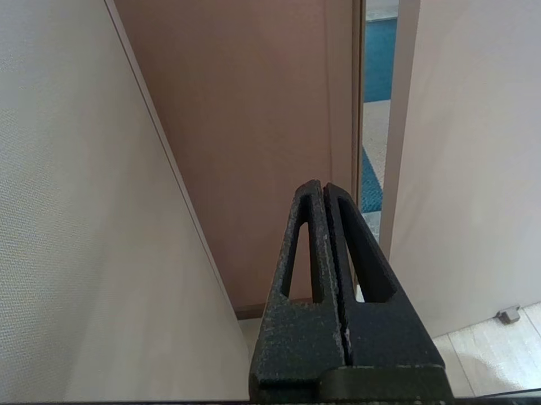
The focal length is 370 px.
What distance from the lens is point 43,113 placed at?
0.305m

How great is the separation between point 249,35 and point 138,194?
1.032ft

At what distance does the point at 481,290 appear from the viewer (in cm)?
75.8

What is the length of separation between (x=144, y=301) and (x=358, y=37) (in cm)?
49.7

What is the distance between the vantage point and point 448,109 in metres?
0.465

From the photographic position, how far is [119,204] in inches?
15.83

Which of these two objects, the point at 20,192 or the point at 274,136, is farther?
the point at 274,136

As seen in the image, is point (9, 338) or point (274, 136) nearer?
point (9, 338)

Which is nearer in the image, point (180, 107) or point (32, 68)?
point (32, 68)

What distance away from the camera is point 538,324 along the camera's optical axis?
0.796m

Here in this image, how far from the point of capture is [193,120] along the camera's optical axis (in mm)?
674

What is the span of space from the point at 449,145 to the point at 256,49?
338 mm

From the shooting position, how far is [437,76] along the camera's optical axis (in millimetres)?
434

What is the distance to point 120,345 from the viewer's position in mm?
356

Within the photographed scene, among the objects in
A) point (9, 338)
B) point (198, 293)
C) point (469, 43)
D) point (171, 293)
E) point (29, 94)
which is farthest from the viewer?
point (198, 293)

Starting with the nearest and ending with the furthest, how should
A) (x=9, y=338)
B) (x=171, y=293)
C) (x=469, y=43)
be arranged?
(x=9, y=338) → (x=469, y=43) → (x=171, y=293)

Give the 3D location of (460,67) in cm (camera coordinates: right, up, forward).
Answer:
(22.6, 16.1, 42.6)

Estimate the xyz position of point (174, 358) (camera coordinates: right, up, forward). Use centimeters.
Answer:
(-12.2, -20.1, 47.7)

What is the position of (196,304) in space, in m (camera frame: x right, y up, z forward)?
(-0.117, -0.165, 0.600)

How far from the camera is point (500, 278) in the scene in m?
0.736

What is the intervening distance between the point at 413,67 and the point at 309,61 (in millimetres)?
236

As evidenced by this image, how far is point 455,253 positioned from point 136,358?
1.826 ft

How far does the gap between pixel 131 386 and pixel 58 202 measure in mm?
192
